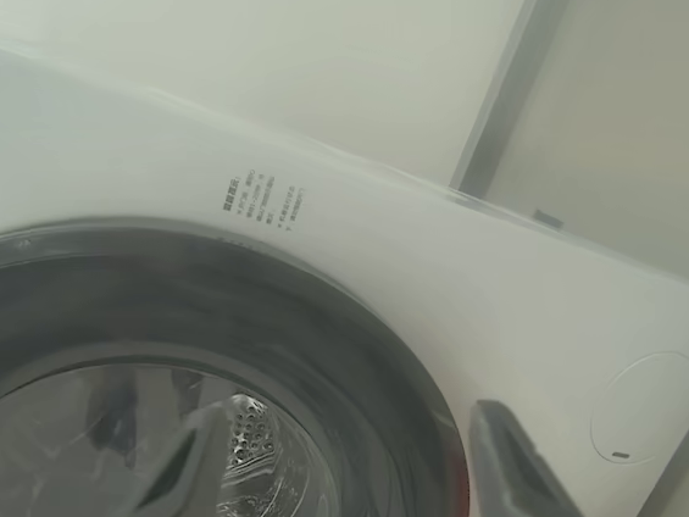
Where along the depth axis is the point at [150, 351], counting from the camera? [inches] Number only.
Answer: 14.1
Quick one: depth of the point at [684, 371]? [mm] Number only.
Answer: 518
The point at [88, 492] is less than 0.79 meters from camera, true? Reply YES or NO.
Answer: YES
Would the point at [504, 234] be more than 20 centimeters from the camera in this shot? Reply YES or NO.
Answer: YES
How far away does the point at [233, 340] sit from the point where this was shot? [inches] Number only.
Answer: 14.3
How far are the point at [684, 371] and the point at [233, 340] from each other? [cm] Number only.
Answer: 40.3
